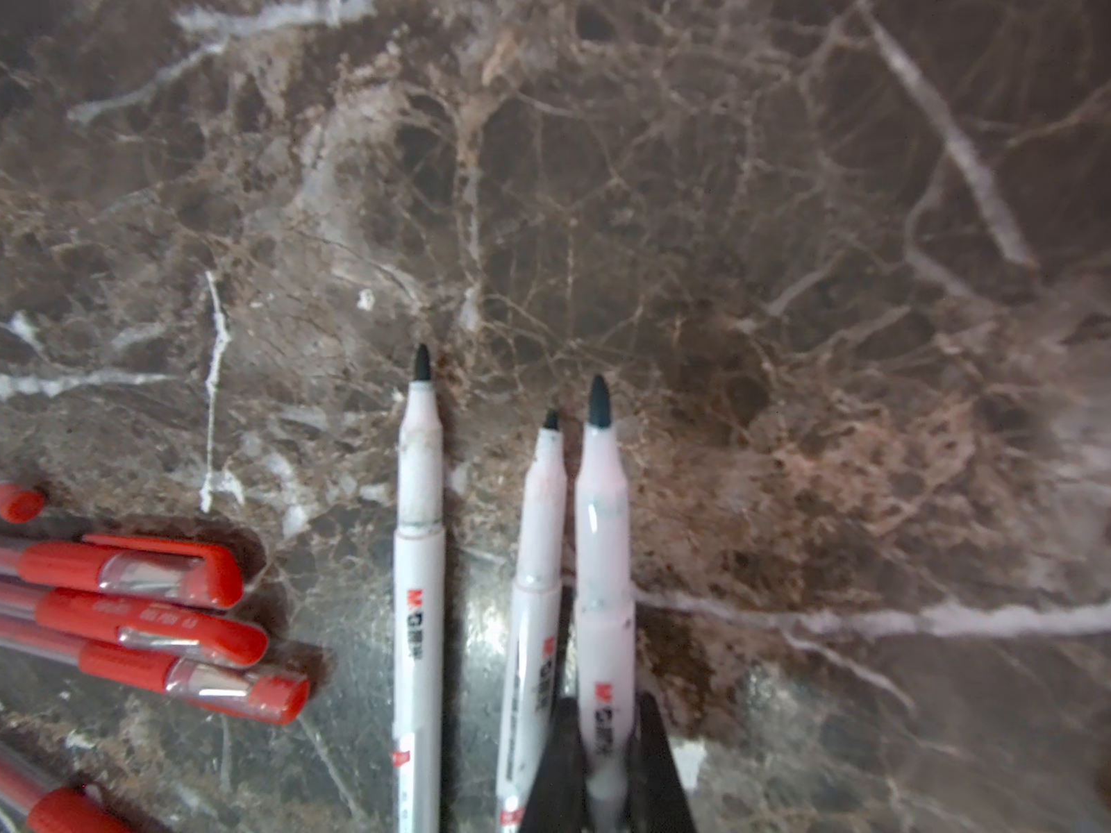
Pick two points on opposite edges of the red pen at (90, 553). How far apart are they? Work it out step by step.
True size ≈ 1.4 cm
Edges: (87, 590), (93, 534)
Apparent size = sqrt((93 - 87)^2 + (590 - 534)^2) = 56 px
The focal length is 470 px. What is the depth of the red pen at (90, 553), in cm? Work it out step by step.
Depth = focal length * true size / apparent size = 470 * 1.4 / 56 = 11.8 cm
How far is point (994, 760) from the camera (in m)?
0.09
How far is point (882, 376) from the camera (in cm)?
8.0
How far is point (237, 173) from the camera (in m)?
0.10
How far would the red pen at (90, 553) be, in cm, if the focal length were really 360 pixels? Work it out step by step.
Depth = focal length * true size / apparent size = 360 * 1.4 / 56 = 9.0 cm
